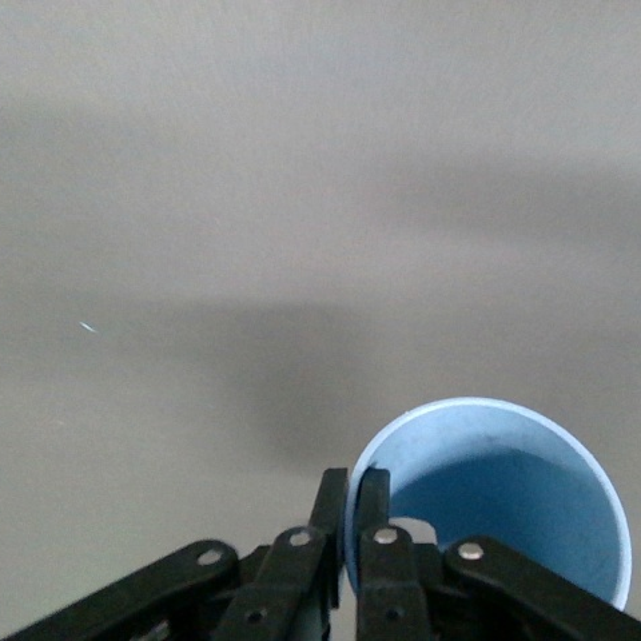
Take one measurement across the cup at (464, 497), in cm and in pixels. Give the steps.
Actual size ≈ 7.7 cm
Endpoints: (348, 489), (623, 508)
Apparent size = √((623 − 348)² + (508 − 489)²) = 276 px
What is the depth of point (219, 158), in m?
0.260
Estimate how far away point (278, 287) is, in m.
0.291
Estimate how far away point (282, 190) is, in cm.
26.7
